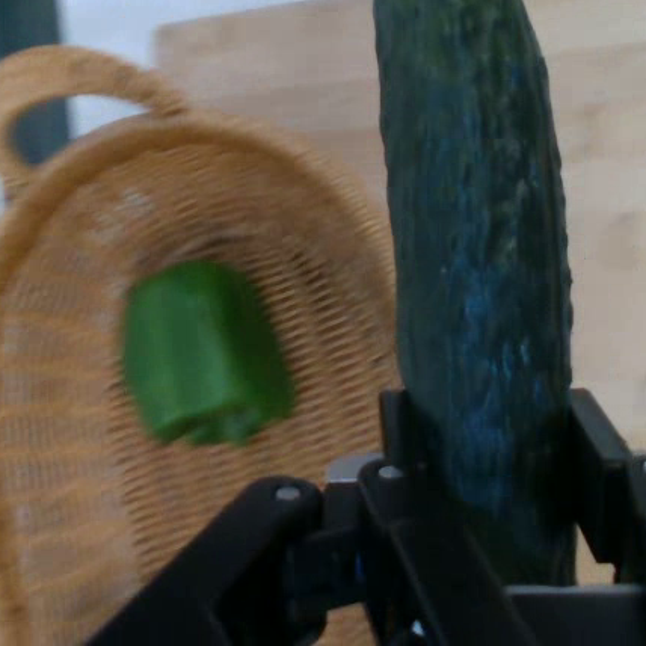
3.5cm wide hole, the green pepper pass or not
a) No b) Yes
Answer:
a)
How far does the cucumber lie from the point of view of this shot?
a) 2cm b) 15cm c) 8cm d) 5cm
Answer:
b)
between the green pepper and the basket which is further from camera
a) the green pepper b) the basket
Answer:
b)
